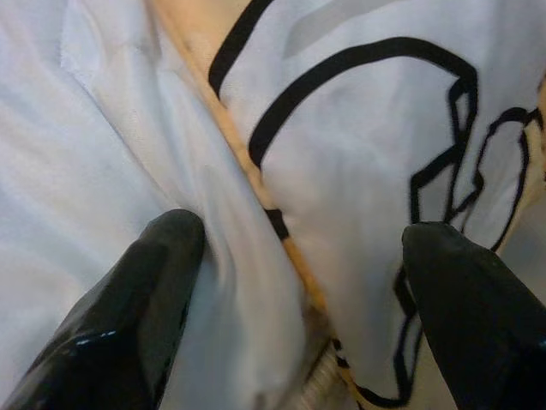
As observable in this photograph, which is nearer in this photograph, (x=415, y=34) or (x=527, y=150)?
(x=415, y=34)

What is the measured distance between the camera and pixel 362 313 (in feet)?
0.342

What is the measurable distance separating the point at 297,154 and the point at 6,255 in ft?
0.269

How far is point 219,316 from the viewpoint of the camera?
3.92 inches

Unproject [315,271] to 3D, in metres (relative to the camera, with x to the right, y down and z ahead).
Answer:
(0.012, 0.019, 0.099)

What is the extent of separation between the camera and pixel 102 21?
10.0 cm

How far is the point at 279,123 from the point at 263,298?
0.050m

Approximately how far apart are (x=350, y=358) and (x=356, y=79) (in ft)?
0.274

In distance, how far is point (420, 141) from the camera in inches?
4.24

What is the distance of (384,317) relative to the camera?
108 mm

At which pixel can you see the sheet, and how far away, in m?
[103,145], 0.099 m

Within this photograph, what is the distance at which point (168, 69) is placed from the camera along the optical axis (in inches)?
3.86

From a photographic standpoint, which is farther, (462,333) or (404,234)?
(404,234)

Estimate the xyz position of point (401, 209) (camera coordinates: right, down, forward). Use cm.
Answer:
(3.9, 0.2, 10.5)

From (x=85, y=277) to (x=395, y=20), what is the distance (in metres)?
0.115

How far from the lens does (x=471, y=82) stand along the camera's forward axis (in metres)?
0.117

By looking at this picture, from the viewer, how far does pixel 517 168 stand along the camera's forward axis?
0.571ft

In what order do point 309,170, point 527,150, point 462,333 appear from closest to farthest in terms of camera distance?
point 462,333 < point 309,170 < point 527,150
